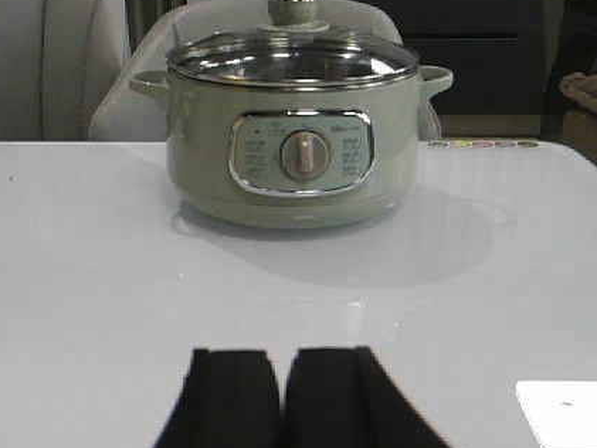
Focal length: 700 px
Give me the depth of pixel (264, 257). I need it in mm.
Its depth is about 586 mm.

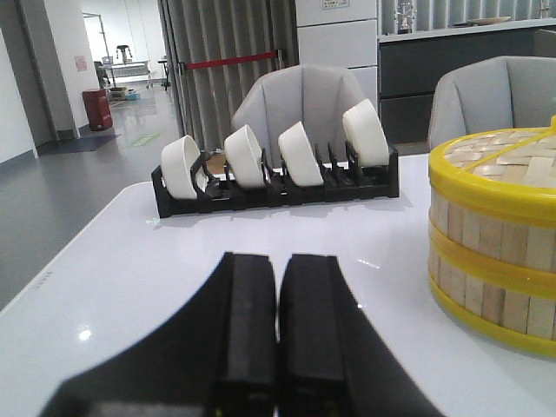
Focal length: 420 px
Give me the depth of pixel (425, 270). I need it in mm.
Its depth is about 489 mm.

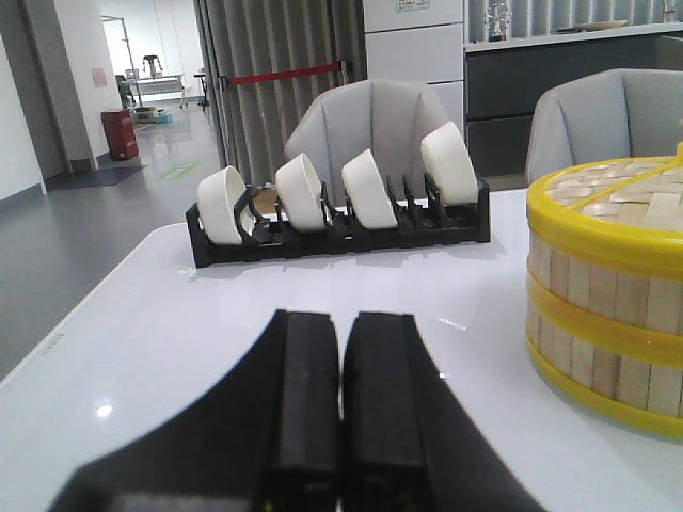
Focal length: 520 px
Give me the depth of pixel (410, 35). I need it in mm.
Its depth is about 3053 mm.

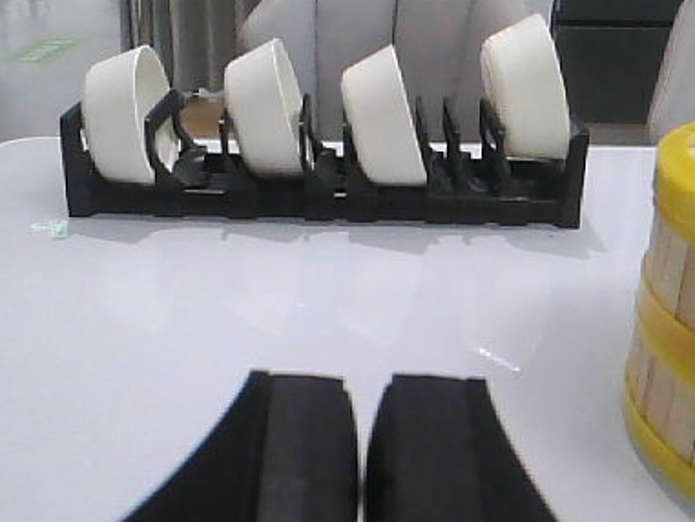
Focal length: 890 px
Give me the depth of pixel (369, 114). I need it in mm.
Its depth is about 681 mm.

